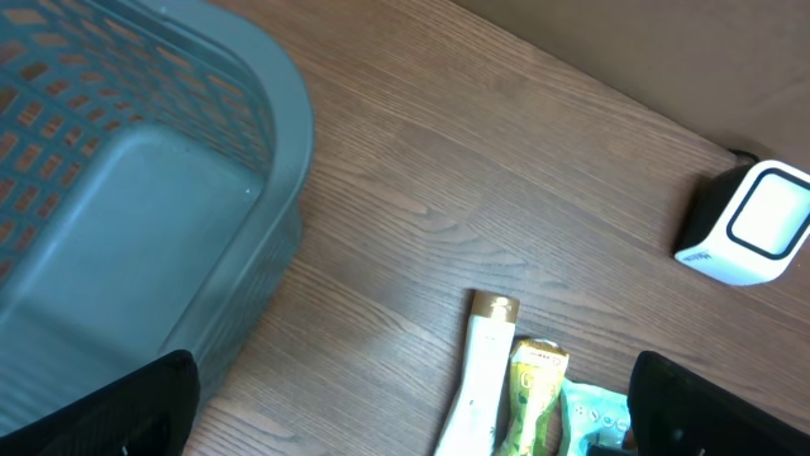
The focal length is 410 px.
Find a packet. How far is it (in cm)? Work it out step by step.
Position in the image: (538, 362)
Endpoints: (508, 395), (555, 402)
Apparent size = √((555 − 508)² + (402 − 395)²) = 48 px
Physical size ≈ 4.6 cm
Depth = focal length × physical size ÷ apparent size = 410 × 4.6 ÷ 48 = 39.3 cm
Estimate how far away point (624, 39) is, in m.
0.454
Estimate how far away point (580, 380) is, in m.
0.460
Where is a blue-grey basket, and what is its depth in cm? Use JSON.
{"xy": [158, 127], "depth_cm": 44.2}
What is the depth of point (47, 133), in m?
0.365
